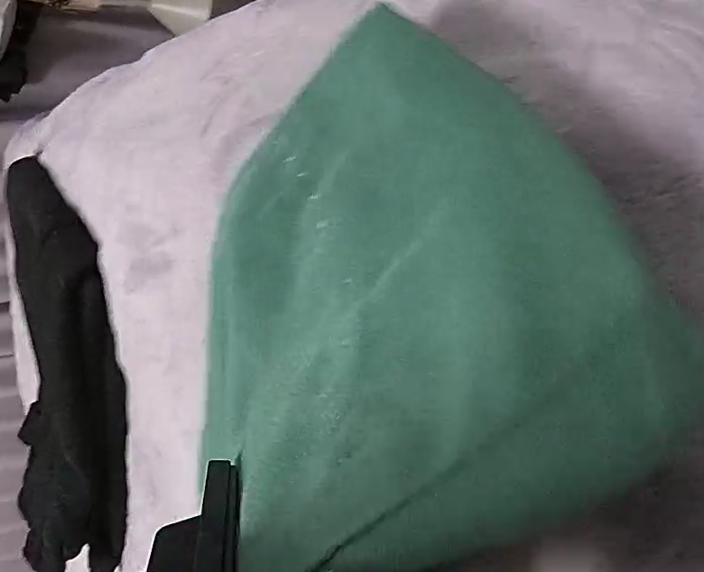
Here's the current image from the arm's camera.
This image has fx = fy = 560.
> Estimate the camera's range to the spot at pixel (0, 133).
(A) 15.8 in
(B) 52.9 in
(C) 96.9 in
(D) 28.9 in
(B)
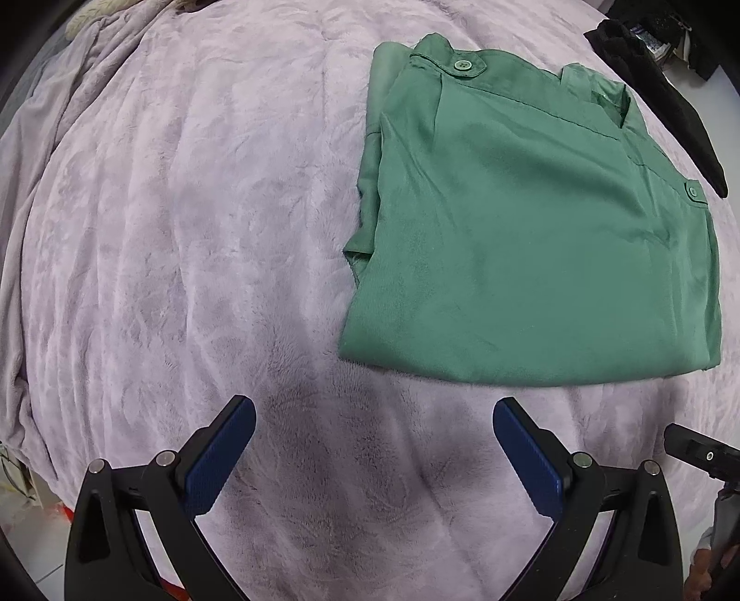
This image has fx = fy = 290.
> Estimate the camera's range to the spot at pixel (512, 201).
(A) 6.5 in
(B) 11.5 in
(A)
